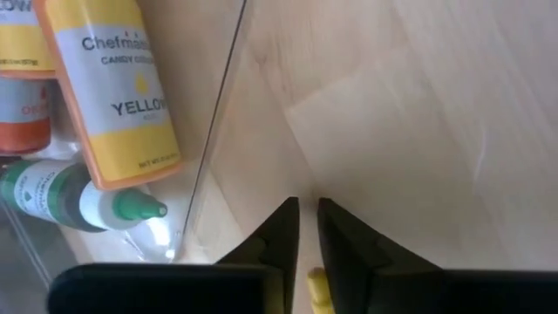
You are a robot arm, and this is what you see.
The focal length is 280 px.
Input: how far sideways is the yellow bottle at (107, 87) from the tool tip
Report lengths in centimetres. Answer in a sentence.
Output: The left/right displacement of the yellow bottle at (107, 87) relative to the tool tip is 6 centimetres to the left.
